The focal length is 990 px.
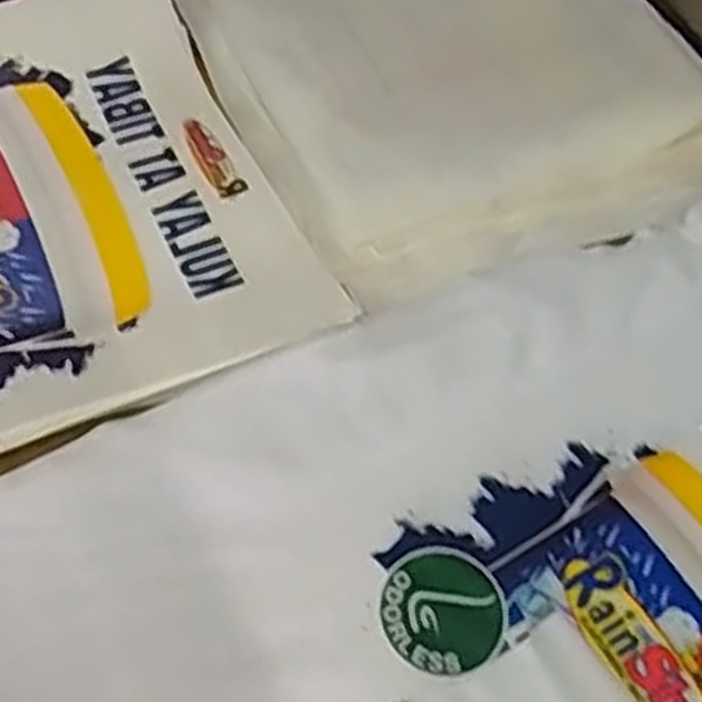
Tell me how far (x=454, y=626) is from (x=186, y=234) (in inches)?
12.01

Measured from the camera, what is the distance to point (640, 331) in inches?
25.37

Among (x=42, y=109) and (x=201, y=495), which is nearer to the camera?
(x=201, y=495)

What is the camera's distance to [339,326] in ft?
2.061

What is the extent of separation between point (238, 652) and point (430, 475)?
154 millimetres

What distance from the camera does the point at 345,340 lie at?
62.3cm

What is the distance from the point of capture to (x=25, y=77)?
2.296 ft

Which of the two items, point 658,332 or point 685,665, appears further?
point 658,332

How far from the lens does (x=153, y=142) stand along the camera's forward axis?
0.698m

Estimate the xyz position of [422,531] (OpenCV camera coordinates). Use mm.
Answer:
(41, 104, 571)

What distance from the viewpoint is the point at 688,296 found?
65.8 cm

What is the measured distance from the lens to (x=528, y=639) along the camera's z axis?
1.777 feet

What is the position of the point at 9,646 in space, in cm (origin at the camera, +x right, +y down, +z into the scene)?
(-17.6, 15.2, 49.9)

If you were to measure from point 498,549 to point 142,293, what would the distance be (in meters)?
0.270

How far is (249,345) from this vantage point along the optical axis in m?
0.612

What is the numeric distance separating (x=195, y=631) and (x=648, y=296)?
1.180ft

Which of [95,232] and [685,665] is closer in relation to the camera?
[685,665]

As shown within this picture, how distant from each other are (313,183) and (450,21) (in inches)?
7.43

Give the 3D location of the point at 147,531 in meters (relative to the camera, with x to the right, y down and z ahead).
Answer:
(-0.112, 0.099, 0.537)

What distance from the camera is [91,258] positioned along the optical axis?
2.078 ft

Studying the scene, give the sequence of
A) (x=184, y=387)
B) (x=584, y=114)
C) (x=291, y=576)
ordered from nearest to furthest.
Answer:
(x=291, y=576), (x=184, y=387), (x=584, y=114)

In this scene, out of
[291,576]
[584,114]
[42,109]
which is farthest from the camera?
[584,114]

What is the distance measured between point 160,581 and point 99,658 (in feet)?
0.163
